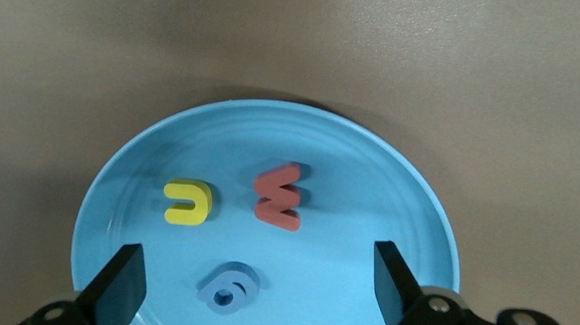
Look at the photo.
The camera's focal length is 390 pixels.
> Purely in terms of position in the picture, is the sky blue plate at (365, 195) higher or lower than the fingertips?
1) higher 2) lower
1) higher
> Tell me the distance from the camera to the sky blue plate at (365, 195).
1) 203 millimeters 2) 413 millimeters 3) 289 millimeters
1) 203 millimeters
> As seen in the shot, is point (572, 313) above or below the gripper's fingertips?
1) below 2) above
1) below
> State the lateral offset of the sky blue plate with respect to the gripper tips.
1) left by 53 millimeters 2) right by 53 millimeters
2) right by 53 millimeters
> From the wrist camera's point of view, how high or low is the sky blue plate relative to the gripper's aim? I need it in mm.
up by 9 millimeters
